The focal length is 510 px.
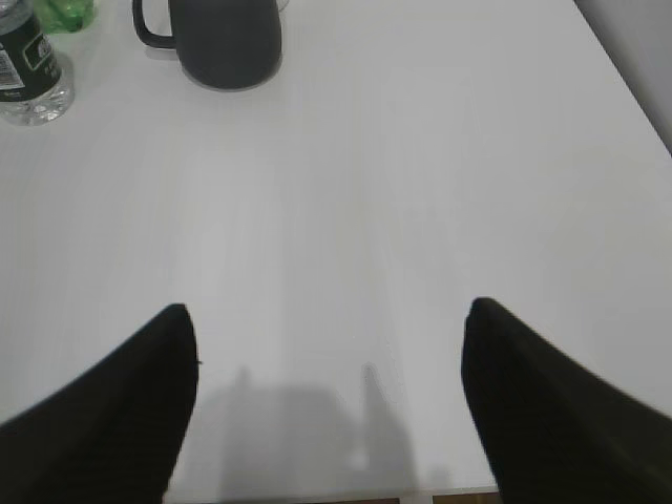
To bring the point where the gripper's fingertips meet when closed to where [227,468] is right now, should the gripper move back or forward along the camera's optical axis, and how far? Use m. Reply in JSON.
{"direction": "forward", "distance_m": 0.144}

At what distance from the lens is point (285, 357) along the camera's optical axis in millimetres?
299

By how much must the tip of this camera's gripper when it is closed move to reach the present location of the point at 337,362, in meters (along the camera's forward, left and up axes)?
(0.178, -0.001, -0.050)

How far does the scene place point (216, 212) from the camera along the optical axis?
1.172 ft

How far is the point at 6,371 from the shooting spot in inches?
11.38

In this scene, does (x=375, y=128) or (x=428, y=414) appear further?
(x=375, y=128)

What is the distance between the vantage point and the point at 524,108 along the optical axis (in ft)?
1.409

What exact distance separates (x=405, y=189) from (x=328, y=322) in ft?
0.394

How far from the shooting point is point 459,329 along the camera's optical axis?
314 mm

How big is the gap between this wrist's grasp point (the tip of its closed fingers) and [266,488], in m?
0.176

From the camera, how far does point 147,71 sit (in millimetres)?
441

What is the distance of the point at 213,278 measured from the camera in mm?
327

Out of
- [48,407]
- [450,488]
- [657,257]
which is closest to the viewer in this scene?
[48,407]

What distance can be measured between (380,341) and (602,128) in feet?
0.866

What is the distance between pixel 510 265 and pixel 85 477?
0.311m

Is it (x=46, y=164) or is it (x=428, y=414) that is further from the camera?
(x=46, y=164)

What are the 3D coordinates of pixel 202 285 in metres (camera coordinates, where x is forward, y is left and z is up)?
(0.324, 0.086, -0.033)

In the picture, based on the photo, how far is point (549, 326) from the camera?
0.317 metres

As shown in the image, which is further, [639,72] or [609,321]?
[639,72]

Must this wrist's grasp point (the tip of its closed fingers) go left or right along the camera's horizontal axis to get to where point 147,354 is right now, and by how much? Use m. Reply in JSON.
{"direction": "left", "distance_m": 0.033}

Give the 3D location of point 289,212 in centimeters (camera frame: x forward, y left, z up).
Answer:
(36.0, 3.4, 1.4)

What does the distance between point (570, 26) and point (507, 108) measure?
0.143 m

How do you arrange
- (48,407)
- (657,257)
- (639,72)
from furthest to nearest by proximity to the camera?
(639,72) > (657,257) > (48,407)

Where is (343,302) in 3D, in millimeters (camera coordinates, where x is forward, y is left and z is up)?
(321, -3, -44)

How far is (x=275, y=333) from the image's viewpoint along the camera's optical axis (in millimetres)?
308

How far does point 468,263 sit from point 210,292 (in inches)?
6.61

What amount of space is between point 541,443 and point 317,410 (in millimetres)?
213
